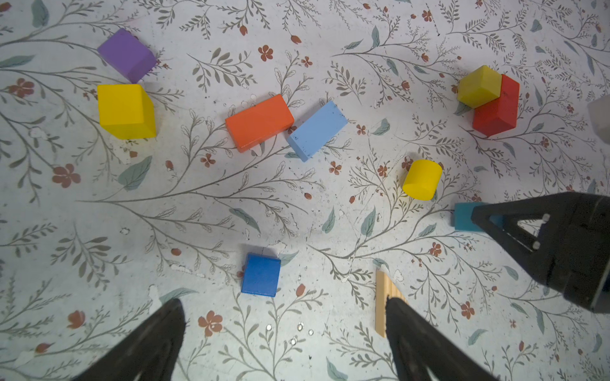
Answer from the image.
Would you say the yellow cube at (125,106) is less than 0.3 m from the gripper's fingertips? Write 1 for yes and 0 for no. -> 1
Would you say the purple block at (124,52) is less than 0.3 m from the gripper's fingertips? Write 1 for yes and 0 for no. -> 1
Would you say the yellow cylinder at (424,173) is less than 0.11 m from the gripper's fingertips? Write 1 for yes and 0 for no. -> 0
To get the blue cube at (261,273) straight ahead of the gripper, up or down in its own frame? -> down
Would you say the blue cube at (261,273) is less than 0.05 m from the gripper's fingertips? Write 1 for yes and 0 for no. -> 0
